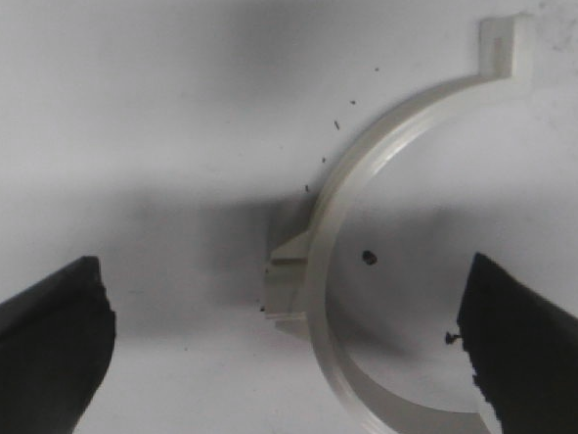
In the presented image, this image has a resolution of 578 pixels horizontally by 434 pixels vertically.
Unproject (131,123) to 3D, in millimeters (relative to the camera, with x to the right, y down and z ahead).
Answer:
(-48, -28, 145)

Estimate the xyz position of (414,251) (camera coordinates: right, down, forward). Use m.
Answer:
(0.040, 0.011, 0.156)

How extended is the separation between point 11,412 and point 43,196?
3.58 inches

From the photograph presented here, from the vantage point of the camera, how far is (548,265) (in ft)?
0.515

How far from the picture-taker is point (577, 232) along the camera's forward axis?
0.154 meters

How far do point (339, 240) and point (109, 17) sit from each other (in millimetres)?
96

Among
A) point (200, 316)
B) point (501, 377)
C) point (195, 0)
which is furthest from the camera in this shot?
point (200, 316)

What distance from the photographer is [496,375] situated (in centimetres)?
9.2

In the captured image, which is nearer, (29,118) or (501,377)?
(501,377)

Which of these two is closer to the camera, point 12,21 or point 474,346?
point 474,346

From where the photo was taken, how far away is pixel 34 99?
14.3cm

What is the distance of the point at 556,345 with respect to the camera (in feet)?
0.246

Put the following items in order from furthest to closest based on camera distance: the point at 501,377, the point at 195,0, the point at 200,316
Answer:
the point at 200,316 > the point at 195,0 > the point at 501,377

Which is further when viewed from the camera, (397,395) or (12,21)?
(397,395)

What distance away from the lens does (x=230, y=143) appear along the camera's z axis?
0.480ft

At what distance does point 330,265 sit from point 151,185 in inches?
2.44

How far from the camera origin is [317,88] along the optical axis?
0.466 feet

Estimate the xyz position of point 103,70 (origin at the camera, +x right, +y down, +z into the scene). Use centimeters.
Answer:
(-5.5, -4.3, 14.1)

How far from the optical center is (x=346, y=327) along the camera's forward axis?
0.162m

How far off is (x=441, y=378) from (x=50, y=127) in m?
0.150

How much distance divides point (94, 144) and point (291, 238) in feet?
0.221

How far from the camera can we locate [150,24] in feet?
0.452

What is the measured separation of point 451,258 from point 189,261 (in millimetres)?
85
